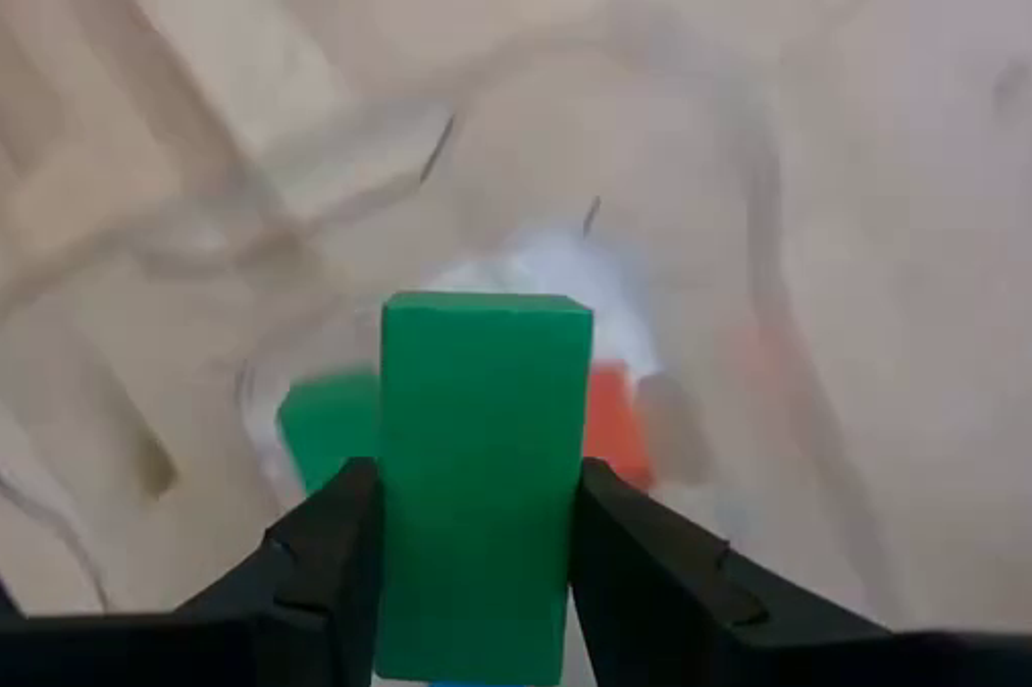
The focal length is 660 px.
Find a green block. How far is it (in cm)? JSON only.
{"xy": [486, 353], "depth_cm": 9.1}
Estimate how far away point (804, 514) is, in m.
0.207
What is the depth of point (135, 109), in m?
0.243
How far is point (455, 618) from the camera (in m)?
0.096
